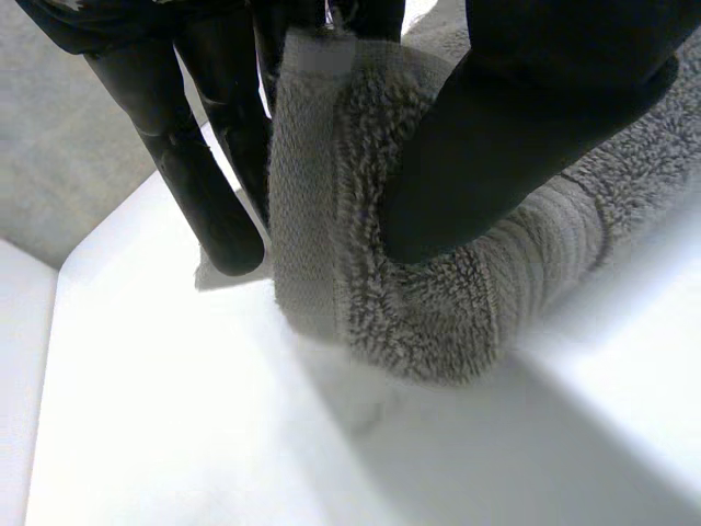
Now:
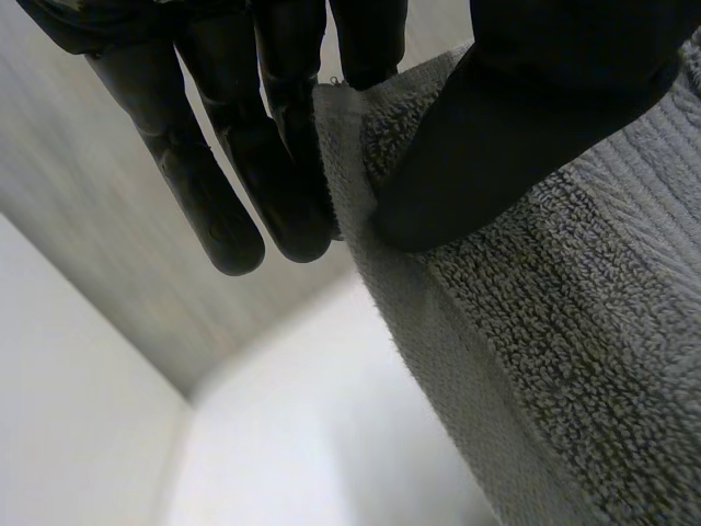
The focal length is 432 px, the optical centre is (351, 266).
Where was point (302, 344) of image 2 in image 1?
[160, 200]
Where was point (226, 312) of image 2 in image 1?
[76, 182]
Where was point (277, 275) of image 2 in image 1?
[124, 137]
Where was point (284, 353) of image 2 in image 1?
[144, 211]
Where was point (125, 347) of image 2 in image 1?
out of view
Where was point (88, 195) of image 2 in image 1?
out of view
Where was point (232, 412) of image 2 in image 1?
[101, 270]
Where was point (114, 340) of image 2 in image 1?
out of view
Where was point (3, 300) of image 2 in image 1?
out of view
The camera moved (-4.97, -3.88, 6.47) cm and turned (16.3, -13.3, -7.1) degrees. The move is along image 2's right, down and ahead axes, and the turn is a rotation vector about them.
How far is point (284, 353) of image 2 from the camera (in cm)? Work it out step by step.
Match in image 1: (144, 211)
Lens distortion: small
Corrected for the turn = (144, 211) rotated by (-16.3, 13.3, 7.1) degrees = (258, 317)
Shift in y = 317 - 353 = -36 px
Pixels from centre = 317 - 266 = 51 px
Depth = (focal length * move down - pixels from centre * move ahead) / shift = (432 * (-3.88) - 51 * 6.47) / (-36) = (-1676.16 - 329.97) / (-36) = -2006.13 / (-36) = 55.7 cm
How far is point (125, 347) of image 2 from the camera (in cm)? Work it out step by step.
Match in image 1: out of view, so can't triangulate
Depth by eye ~ 56.8 cm
